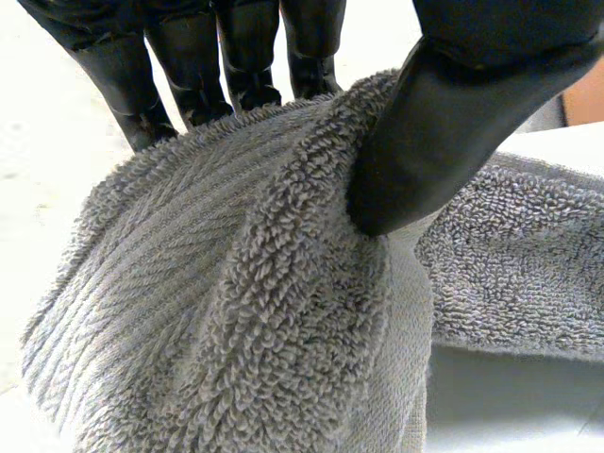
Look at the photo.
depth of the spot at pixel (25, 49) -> 48.8 centimetres
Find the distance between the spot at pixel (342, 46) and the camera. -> 74.2 centimetres
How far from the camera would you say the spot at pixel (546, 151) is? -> 61.7 centimetres
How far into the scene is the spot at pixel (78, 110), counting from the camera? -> 52.2 centimetres
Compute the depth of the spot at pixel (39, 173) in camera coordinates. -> 50.3 centimetres
